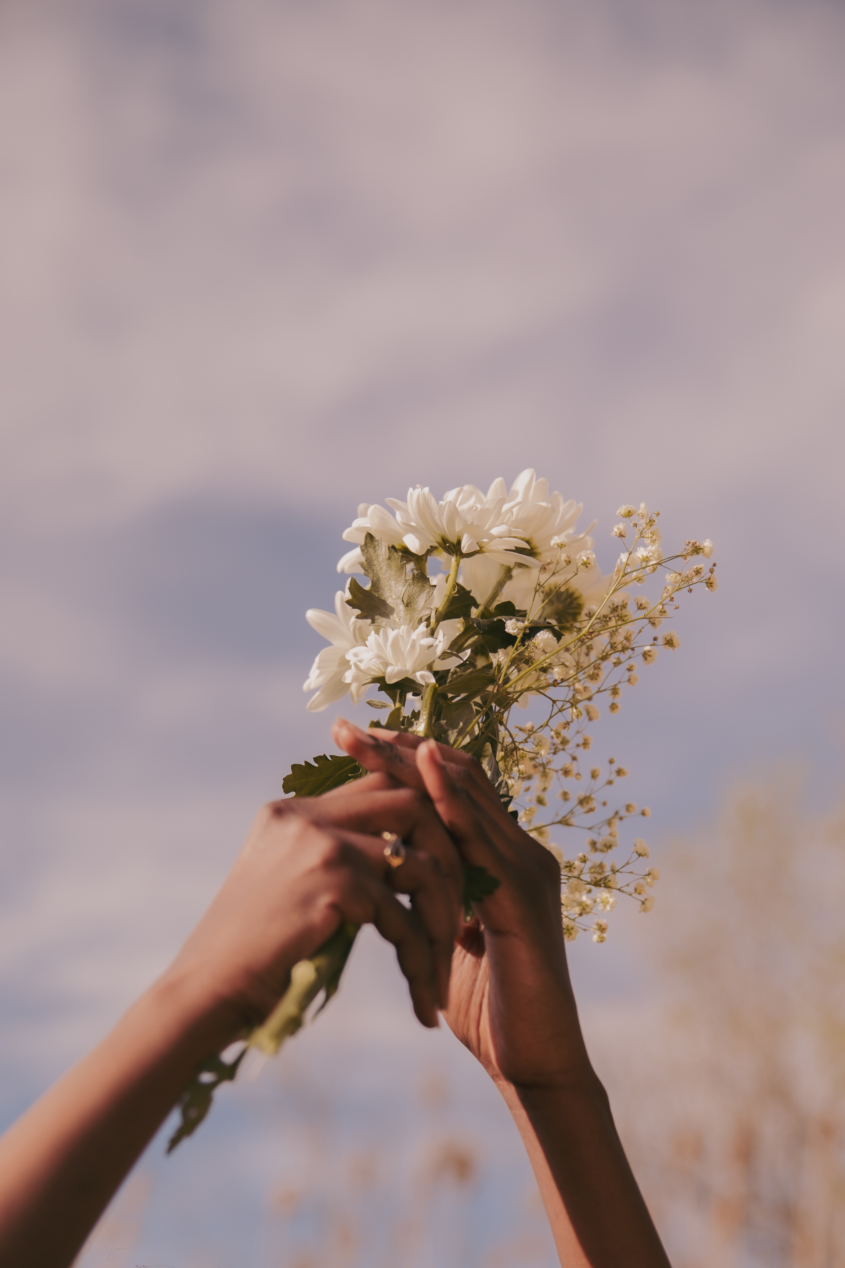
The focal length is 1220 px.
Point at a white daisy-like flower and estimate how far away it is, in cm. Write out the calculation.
Pixel: (438, 525)
Endpoints: (346, 530), (521, 534)
Span in the image = √((521 - 346)² + (534 - 530)²) = 175 px
Actual span ≈ 7.3 cm
Distance from the camera = focal length × actual span / span in the image = 1220 × 7.3 / 175 = 50.9 cm
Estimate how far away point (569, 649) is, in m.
0.533
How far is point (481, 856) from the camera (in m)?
0.432
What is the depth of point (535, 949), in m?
0.457
